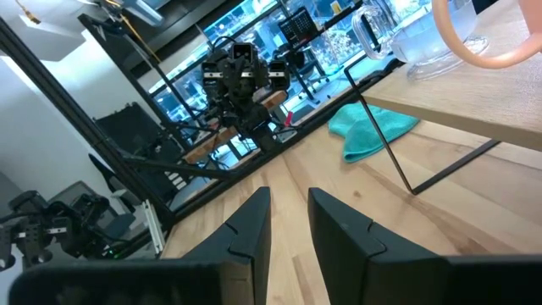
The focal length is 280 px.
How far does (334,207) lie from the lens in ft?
0.284

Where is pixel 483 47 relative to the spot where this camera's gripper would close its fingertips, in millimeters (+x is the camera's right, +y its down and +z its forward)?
(156, -101, 104)

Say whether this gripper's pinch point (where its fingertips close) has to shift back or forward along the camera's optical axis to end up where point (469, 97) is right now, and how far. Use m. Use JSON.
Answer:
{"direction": "forward", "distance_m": 0.063}

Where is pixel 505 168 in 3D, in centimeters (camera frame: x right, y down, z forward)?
(25.4, 1.6, 29.5)

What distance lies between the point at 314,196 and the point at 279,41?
15.486ft

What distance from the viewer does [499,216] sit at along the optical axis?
25.4cm

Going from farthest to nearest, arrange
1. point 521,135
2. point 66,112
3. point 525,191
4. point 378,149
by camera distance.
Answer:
point 66,112 → point 378,149 → point 525,191 → point 521,135

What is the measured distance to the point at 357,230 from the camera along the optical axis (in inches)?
2.83

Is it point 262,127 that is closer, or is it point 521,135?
point 521,135

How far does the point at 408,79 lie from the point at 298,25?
4.370 meters

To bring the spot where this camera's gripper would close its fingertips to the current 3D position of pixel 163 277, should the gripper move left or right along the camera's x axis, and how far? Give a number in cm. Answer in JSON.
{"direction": "left", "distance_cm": 2.4}

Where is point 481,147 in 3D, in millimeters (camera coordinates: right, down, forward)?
(263, -7, 340)

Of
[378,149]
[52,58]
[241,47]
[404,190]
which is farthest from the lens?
[52,58]

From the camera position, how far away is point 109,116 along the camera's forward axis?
11.975 feet

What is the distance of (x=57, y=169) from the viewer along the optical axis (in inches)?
138.57

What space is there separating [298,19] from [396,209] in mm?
4377

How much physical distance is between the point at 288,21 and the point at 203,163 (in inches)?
125.77

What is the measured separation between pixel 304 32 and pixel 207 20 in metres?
1.659

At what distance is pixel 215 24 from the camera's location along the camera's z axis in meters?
4.648

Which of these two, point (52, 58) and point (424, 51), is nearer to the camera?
point (424, 51)

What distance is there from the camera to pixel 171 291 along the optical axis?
3.5 centimetres

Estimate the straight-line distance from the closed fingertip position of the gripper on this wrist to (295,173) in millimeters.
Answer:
498

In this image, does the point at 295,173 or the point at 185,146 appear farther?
the point at 185,146

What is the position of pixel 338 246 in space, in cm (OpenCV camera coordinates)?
(1.9, 2.6, 7.8)

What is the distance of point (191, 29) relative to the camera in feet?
15.182

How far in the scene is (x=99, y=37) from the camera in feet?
5.820

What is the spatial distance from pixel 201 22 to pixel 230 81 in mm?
4669
